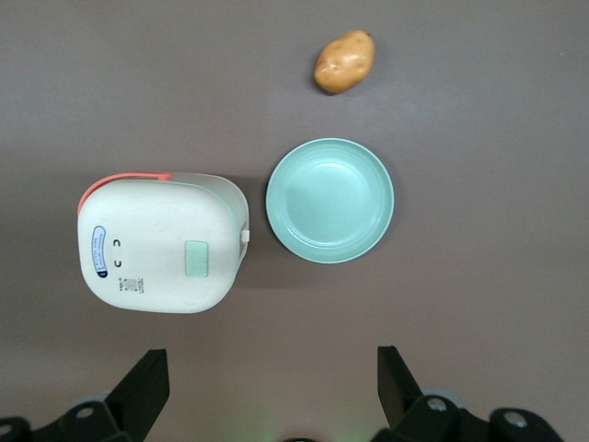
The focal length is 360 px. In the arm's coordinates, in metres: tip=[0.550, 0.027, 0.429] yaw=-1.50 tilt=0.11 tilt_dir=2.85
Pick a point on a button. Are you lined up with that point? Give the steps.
Button: pixel (195, 259)
Where the gripper would land: (304, 192)
Error right in the picture: about -0.123 m
Error up in the picture: about -0.048 m
Picture right, in the arm's axes = (cos(yaw), sin(yaw)) = (cos(-1.50), sin(-1.50)) = (0.071, -0.997)
Picture up, in the arm's axes = (-sin(yaw), cos(yaw)) = (0.997, 0.071)
Move = error right * picture right + error up * picture up = -0.123 * (0.071, -0.997) + (-0.048) * (0.997, 0.071) = (-0.057, 0.119) m
Goal = tip + move = (0.550, 0.027) + (-0.057, 0.119) = (0.493, 0.146) m
Length of the move = sqrt((-0.057)^2 + 0.119^2) = 0.132 m
Lined up (within 0.02 m)? 0.132 >= 0.02, so no
